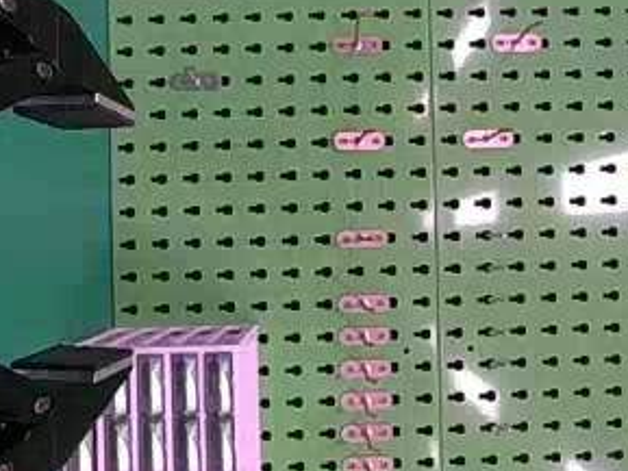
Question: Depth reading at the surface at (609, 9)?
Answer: I'd say 71.6 centimeters.

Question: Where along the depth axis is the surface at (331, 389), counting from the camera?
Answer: I'd say 71.6 centimeters.

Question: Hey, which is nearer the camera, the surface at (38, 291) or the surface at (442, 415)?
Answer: The surface at (38, 291), by the look of it.

